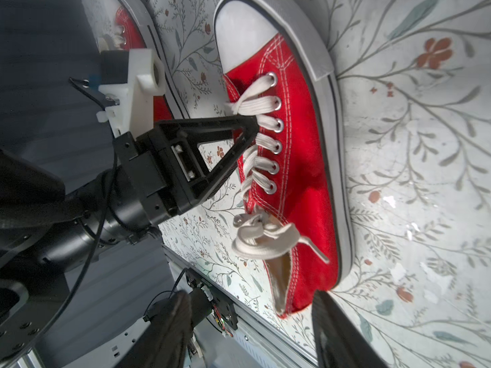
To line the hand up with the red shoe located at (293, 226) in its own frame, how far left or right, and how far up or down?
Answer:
Right by 2.9 centimeters, down by 2.1 centimeters
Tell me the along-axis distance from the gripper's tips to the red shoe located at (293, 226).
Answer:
About 7.4 centimeters
